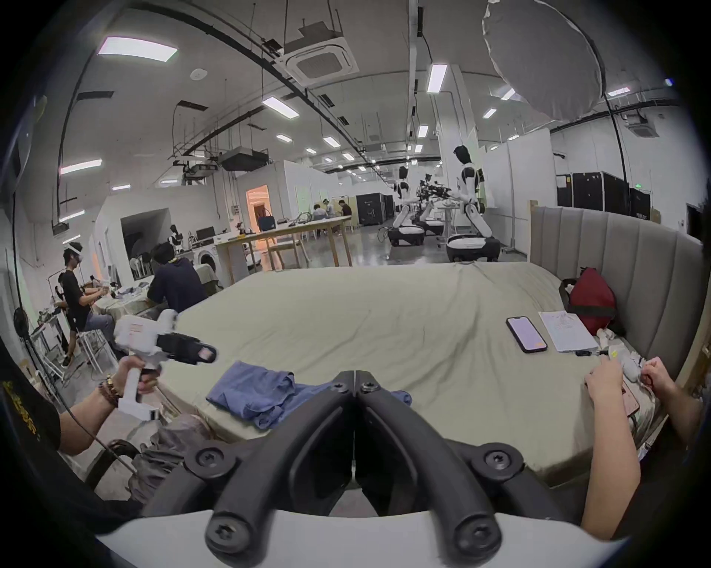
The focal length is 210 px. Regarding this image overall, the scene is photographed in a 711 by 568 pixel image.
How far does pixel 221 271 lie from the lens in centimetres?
258.4

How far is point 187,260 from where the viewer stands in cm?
143.3

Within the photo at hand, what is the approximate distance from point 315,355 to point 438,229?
15.862ft

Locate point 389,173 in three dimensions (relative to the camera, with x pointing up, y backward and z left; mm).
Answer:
(4514, -7730, -1363)

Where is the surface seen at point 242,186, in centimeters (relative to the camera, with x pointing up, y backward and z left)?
(389.9, -697.9, 447.7)

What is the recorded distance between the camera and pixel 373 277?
1.126 m

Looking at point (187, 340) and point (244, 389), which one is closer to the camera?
point (187, 340)

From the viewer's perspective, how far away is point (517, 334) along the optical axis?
0.460 meters

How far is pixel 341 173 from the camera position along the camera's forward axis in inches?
310.24

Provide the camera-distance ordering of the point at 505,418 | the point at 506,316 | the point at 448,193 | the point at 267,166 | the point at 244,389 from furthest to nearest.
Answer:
the point at 267,166 → the point at 448,193 → the point at 506,316 → the point at 244,389 → the point at 505,418

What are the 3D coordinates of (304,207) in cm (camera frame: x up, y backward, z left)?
(300.0, -767.0, 196.8)

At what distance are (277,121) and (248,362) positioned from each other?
9.096 meters

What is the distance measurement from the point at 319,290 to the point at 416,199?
334.7 centimetres

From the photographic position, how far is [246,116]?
3.579m

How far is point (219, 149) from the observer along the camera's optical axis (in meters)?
5.615

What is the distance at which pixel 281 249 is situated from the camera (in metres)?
3.346

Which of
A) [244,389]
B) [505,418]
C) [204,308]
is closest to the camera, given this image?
[505,418]

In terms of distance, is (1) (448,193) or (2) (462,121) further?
(2) (462,121)

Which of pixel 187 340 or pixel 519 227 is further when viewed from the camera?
pixel 519 227

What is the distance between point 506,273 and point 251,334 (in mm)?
1184

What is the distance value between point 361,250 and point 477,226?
7.996ft

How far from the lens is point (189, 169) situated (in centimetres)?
507.0

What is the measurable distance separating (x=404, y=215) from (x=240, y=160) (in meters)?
5.717
